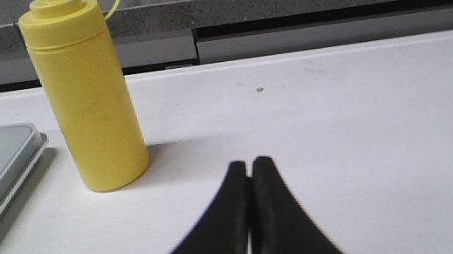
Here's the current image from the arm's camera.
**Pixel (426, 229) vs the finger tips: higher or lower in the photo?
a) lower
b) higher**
a) lower

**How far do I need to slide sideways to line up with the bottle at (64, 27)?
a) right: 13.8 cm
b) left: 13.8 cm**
b) left: 13.8 cm

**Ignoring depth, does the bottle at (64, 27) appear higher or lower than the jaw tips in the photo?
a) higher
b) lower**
a) higher

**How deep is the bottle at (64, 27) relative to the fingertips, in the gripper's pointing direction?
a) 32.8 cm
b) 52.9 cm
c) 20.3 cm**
c) 20.3 cm

